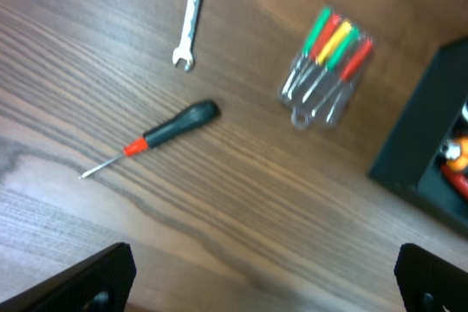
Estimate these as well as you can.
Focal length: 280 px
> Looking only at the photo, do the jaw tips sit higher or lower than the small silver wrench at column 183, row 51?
Lower.
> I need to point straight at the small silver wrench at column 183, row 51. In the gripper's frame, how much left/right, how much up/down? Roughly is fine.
Left by 8cm, then up by 4cm.
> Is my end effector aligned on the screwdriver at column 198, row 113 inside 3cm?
No.
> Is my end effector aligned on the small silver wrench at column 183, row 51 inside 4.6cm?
No.
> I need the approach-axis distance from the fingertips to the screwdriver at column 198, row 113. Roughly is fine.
19cm.
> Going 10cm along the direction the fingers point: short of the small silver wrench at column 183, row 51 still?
Yes.
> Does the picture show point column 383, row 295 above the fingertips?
No.
